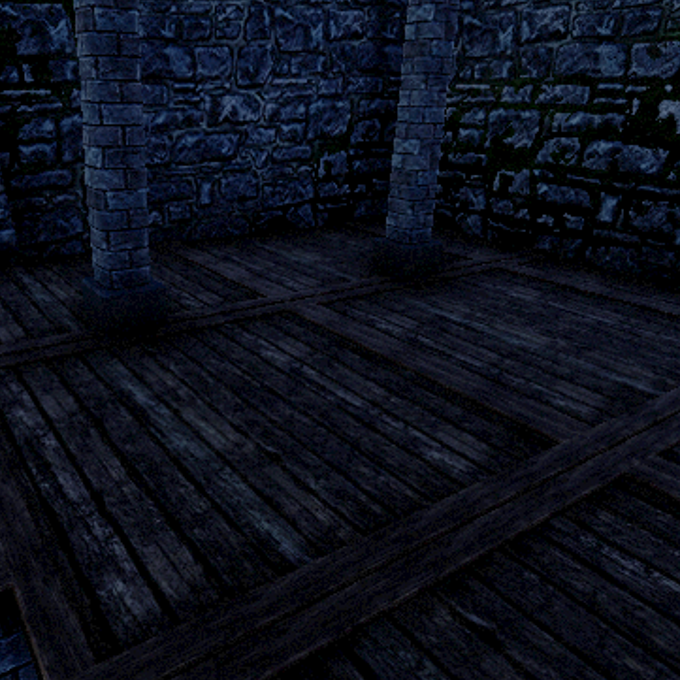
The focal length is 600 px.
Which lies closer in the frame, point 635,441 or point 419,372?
point 635,441

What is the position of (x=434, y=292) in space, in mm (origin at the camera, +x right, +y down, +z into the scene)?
(914, -490, 6312)

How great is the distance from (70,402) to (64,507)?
1075 mm

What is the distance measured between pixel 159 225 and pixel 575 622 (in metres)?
6.51

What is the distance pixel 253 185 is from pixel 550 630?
696 cm

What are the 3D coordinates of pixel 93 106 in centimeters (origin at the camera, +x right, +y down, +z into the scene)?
(-176, -167, 404)

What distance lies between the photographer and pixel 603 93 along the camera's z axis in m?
7.34

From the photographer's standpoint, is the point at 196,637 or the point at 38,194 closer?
the point at 196,637

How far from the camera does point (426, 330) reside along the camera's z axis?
526 centimetres

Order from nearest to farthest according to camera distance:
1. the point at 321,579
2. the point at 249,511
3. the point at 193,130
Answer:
the point at 321,579
the point at 249,511
the point at 193,130

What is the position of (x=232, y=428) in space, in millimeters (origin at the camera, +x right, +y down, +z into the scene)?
(-645, 515, 3495)

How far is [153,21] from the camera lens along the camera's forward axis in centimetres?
663

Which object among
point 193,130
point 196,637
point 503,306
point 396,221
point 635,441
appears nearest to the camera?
point 196,637

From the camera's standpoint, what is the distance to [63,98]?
625 centimetres

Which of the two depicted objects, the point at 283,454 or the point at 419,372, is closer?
the point at 283,454

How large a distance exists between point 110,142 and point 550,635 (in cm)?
391

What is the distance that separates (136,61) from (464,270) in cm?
430

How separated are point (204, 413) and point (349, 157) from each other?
650 centimetres

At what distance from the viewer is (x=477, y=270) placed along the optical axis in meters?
7.13

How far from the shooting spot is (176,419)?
3.54 metres

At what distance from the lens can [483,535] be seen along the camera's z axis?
9.15ft

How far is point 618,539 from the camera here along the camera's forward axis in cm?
292

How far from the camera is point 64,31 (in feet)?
19.9
